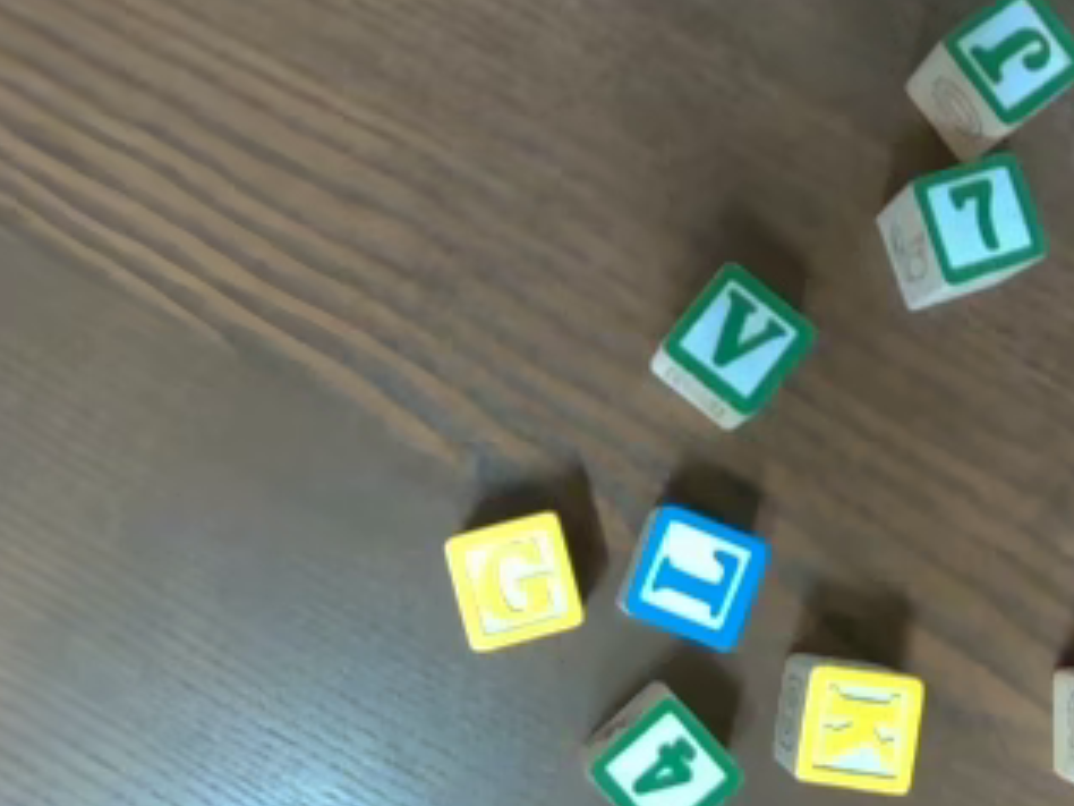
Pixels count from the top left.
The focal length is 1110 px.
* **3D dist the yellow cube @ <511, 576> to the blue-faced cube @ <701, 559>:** 4.9 cm.
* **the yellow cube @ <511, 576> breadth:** 2.9 cm.
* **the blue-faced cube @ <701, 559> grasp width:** 3.2 cm.
